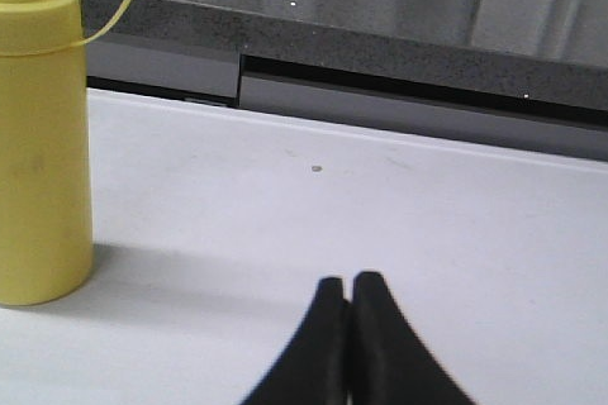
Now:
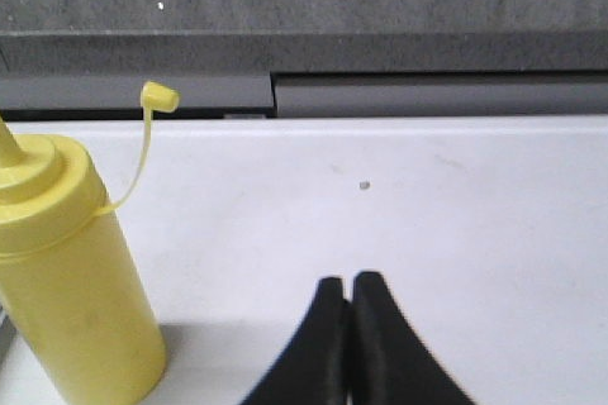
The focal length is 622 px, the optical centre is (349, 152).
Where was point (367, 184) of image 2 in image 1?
[319, 168]
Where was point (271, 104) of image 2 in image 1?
[234, 94]
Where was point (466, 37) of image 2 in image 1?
[430, 48]
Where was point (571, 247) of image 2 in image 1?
[510, 240]
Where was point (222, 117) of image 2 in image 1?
[183, 99]
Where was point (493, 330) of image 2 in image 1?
[430, 292]
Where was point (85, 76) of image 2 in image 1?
hidden
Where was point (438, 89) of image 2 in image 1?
[397, 102]
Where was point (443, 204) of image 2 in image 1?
[392, 192]
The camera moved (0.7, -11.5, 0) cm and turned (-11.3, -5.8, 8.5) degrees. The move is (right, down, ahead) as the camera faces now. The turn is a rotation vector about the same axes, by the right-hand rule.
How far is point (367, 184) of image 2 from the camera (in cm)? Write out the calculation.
Match in image 1: (319, 168)
Lens distortion: small
With the camera's turn undone = (319, 168) rotated by (11.3, 5.8, -8.5) degrees = (376, 44)
Parallax in y = 44 − 184 = -140 px
Pixels from centre = 44 − 152 = -108 px
Depth = (focal length × move down − pixels from centre × move ahead) ÷ parallax = (622 × (-11.5) − (-108) × 0) ÷ (-140) = (-7153 − 0) ÷ (-140) = -7153 ÷ (-140) = 51.1 cm
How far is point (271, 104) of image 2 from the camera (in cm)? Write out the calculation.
Match in image 1: (234, 94)
Lens distortion: small
With the camera's turn undone = (234, 94) rotated by (11.3, 5.8, -8.5) degrees = (278, -18)
Parallax in y = -18 − 104 = -122 px
Pixels from centre = -18 − 152 = -170 px
Depth = (focal length × move down − pixels from centre × move ahead) ÷ parallax = (622 × (-11.5) − (-170) × 0) ÷ (-122) = (-7153 − 0) ÷ (-122) = -7153 ÷ (-122) = 58.6 cm
